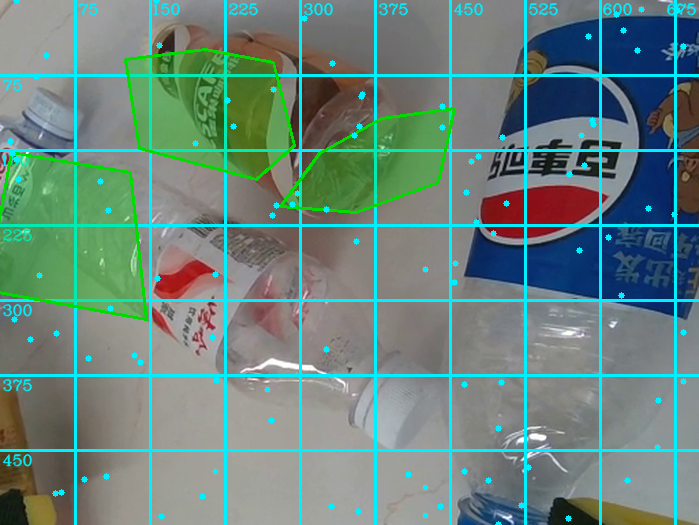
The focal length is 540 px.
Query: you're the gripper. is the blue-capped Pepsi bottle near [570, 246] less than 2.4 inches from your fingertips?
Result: No
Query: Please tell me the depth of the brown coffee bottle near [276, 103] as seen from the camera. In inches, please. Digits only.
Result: 7.9
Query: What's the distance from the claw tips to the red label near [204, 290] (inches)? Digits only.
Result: 5.2
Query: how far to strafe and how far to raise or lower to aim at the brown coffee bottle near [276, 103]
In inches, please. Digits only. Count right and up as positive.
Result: [-0.2, +2.3]
